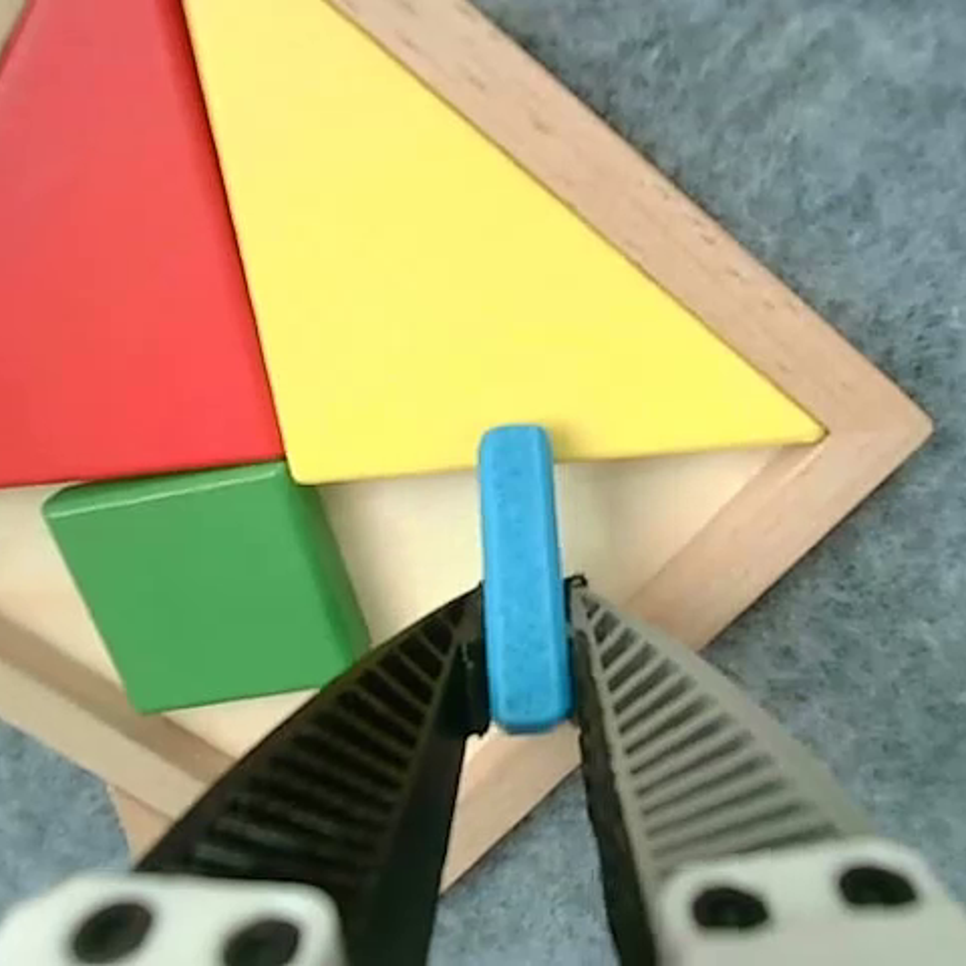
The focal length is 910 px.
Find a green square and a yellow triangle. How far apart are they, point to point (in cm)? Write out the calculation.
Green square: pixel (212, 578), depth ≈ 12.3 cm
Yellow triangle: pixel (435, 296), depth ≈ 10.8 cm
Gap across the image ≈ 4.8 cm
Depth gap = 12.3 - 10.8 = 1.5 cm
Straight-line distance = √(gap across the image² + depth gap²) = √(4.8² + 1.5²) = 5.0 cm
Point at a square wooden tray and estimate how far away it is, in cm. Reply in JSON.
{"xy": [681, 538], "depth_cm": 12.7}
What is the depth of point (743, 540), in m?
0.120
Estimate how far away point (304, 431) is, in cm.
11.4
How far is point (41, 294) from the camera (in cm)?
10.9
